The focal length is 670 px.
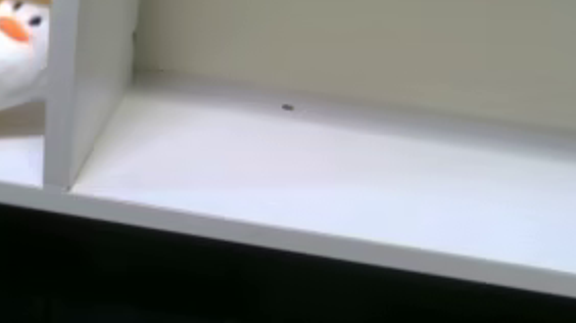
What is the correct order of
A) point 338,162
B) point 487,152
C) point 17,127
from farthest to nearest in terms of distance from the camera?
point 487,152 > point 338,162 > point 17,127

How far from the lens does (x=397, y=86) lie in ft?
1.56

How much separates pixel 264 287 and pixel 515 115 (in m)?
0.21

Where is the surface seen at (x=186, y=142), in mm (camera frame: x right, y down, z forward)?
(-58, -11, 377)

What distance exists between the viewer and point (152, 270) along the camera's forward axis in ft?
1.34

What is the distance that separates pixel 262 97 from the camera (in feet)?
1.51

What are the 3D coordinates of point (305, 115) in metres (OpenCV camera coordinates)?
(0.009, -0.029, 0.443)

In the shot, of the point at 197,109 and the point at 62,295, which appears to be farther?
the point at 197,109

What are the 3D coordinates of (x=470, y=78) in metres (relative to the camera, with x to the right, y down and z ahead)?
(0.116, -0.054, 0.473)

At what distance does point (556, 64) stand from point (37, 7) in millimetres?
329

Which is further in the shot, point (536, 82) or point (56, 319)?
point (536, 82)

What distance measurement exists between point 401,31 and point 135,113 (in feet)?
0.59

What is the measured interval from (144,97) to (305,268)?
0.500 ft

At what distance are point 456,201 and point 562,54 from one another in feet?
0.52

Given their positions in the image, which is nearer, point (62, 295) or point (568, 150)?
point (62, 295)

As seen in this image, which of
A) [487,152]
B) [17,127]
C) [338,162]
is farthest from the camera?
[487,152]

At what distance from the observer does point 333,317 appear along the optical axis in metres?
0.41

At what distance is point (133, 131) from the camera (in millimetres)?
376

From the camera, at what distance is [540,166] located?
0.43m

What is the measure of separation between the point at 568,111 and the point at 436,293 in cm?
15.2

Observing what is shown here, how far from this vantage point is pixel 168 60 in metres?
0.46

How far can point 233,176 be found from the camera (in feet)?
1.14

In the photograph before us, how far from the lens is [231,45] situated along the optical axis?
45.7 centimetres
